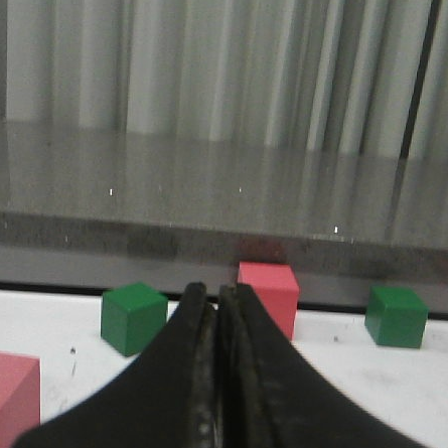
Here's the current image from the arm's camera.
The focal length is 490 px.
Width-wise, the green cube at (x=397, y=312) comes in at 63 mm.
